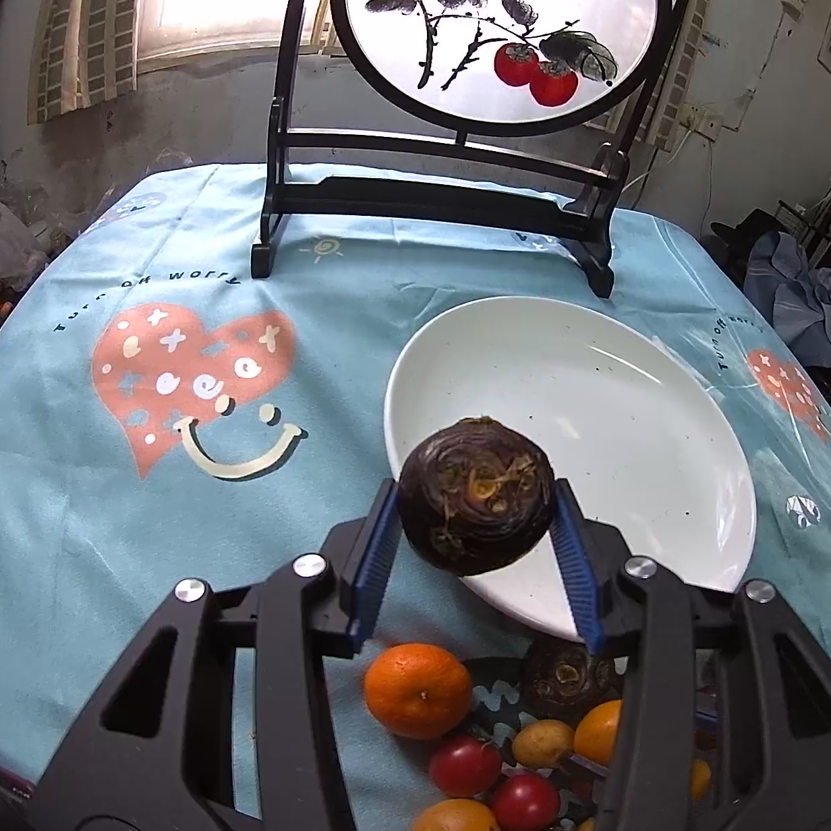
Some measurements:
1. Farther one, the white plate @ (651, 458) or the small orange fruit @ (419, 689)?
The white plate.
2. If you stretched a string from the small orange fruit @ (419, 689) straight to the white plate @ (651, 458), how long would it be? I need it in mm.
About 219 mm.
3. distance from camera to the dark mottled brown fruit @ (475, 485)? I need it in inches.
About 4.1 in.
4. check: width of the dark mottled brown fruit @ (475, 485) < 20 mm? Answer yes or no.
No.
